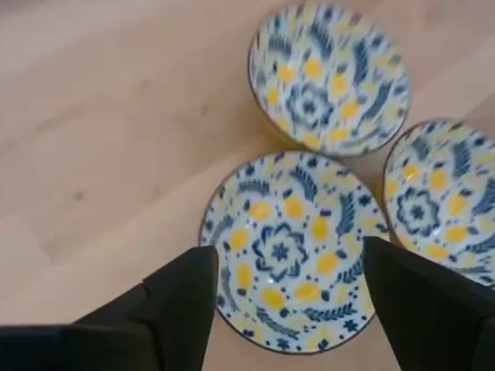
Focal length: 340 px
finger alignment to the flowered bowl near (x=329, y=77):
5 cm right, 5 cm up
lens-to-flowered bowl near (x=329, y=77) distance:
28 cm
the patterned bowl near (x=293, y=212) depth from viewpoint:
25 cm
